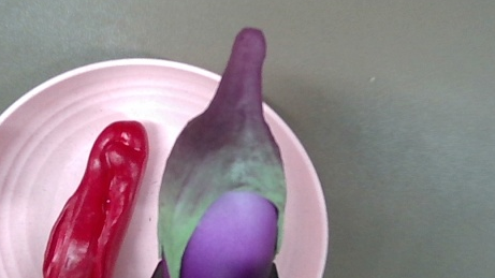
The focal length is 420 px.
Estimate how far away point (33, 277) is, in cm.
24.1
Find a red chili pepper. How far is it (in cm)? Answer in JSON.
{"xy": [90, 228], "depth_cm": 20.9}
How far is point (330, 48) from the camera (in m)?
0.242
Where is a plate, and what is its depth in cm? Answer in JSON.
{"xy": [23, 171], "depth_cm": 22.8}
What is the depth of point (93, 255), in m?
0.210
